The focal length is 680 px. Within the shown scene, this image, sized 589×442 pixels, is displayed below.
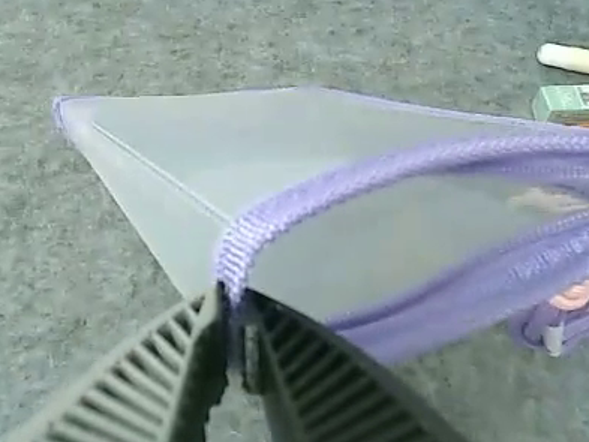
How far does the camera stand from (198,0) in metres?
0.371

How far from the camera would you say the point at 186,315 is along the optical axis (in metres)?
0.122

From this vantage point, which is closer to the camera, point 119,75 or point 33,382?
point 33,382

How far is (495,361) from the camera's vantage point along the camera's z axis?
0.946 feet

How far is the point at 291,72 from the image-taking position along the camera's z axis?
0.352 meters

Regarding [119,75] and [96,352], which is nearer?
[96,352]

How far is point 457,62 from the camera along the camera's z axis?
0.363 metres

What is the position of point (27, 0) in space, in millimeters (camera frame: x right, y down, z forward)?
(-145, -120, 362)

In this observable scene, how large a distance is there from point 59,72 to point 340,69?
0.478 ft

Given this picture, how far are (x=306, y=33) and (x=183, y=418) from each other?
29.9cm

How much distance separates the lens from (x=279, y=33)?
364 millimetres

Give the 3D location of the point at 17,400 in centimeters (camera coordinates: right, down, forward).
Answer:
(-10.8, 7.0, 26.6)

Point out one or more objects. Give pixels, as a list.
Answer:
- pouch [298, 170]

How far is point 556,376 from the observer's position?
28.7 centimetres

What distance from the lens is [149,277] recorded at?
0.294 meters

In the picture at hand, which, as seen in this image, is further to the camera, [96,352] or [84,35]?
[84,35]

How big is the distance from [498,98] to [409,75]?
47mm

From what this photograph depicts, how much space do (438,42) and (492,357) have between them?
17.5 cm
